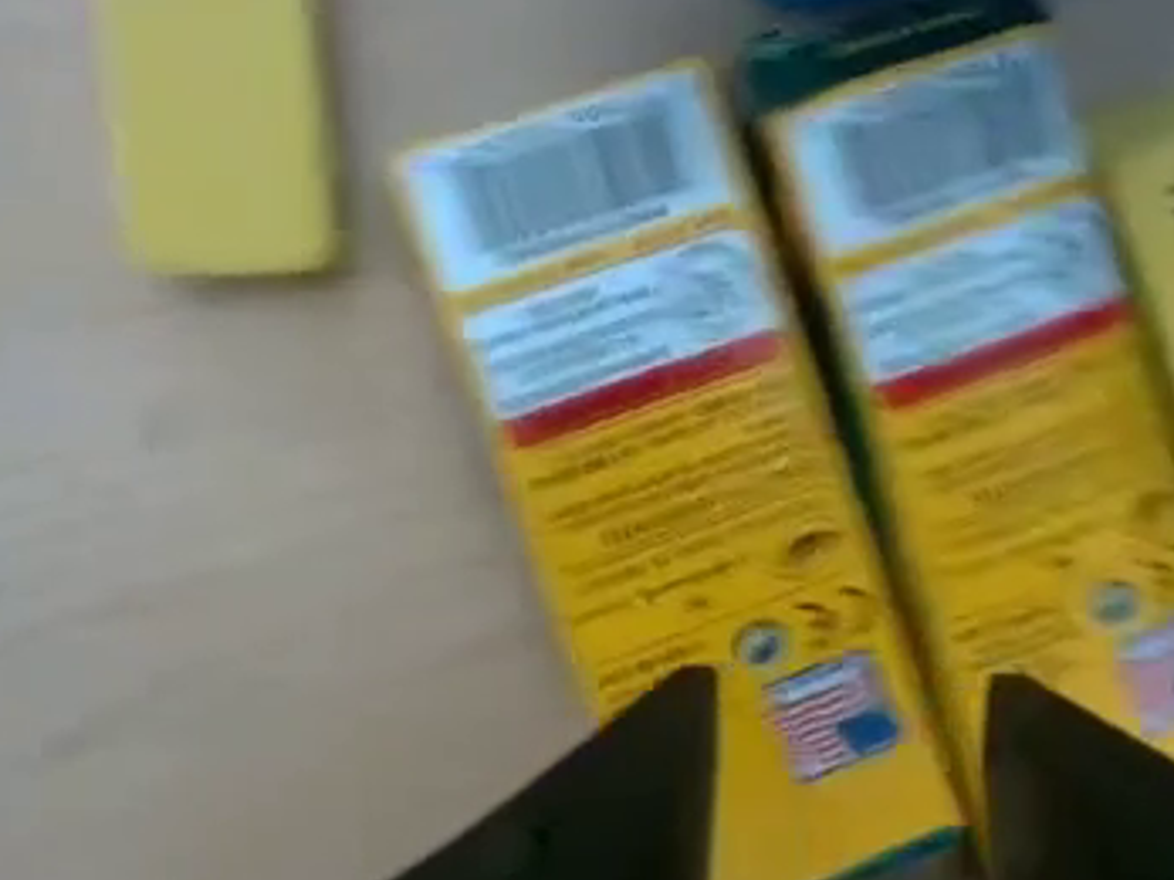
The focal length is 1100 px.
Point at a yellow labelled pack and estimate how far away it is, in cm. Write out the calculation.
Location: (580, 208)
Edge pixels: (533, 549), (834, 444)
Size in pixels = sqrt((834 - 533)^2 + (549 - 444)^2) = 319 px
True size ≈ 3.6 cm
Depth = focal length * true size / size in pixels = 1100 * 3.6 / 319 = 12.4 cm
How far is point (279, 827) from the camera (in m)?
0.132
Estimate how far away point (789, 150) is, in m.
0.122
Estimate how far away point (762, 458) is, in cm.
12.5
